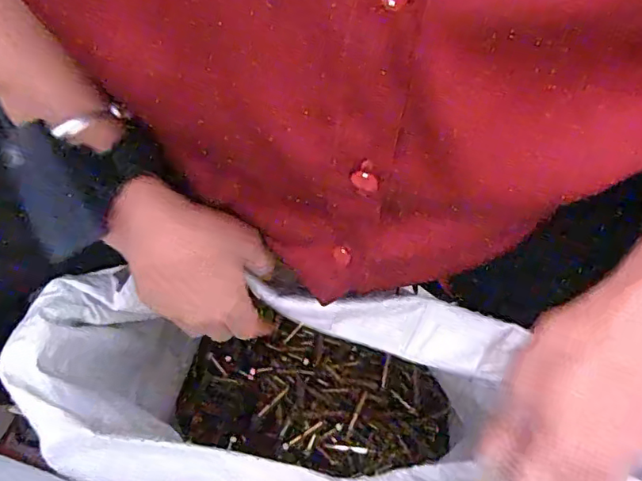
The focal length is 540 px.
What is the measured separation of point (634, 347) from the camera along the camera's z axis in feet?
0.888

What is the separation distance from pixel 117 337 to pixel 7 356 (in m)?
0.100

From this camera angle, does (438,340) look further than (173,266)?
Yes

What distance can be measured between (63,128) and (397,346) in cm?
26.7

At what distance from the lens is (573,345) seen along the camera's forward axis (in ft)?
0.925

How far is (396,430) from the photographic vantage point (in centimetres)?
61.7

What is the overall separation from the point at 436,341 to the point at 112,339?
0.254 meters

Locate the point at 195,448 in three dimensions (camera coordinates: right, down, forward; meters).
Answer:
(-0.083, 0.138, 0.355)

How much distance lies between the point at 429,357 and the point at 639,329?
0.157 m

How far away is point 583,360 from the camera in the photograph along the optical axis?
0.277m

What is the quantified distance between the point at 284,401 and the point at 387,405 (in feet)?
0.386

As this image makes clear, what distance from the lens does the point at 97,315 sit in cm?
40.8

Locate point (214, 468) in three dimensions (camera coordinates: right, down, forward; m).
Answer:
(-0.070, 0.149, 0.352)

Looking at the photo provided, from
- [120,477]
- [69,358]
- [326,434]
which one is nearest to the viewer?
[120,477]

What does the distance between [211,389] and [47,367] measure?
0.288 metres

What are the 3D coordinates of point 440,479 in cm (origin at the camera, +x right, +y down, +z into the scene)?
(8.1, 16.4, 37.3)

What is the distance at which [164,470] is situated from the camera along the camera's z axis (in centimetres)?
34.0

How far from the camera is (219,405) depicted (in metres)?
0.612

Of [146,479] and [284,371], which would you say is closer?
[146,479]

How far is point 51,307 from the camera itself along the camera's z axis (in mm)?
380

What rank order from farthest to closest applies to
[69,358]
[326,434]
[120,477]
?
1. [326,434]
2. [69,358]
3. [120,477]

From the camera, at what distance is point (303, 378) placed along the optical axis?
0.609 m

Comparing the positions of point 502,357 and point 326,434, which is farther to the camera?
point 326,434
